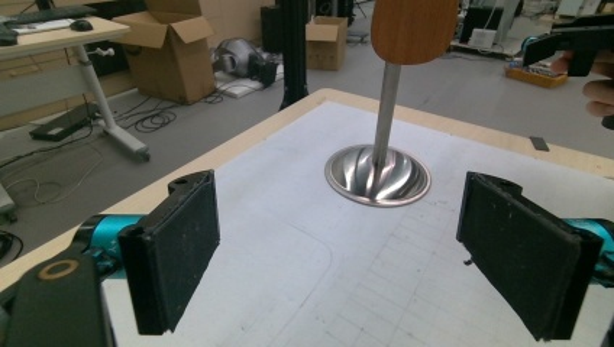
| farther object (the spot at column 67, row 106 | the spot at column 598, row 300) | The spot at column 67, row 106 |
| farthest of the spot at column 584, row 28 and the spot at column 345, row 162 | The spot at column 345, row 162 |
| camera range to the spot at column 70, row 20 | 1.33 m |
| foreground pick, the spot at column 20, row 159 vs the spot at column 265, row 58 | The spot at column 20, row 159 |
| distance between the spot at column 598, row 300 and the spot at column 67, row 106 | 2.60 m |
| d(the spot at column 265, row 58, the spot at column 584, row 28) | 2.33 m |
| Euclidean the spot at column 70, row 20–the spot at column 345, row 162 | 1.51 m |
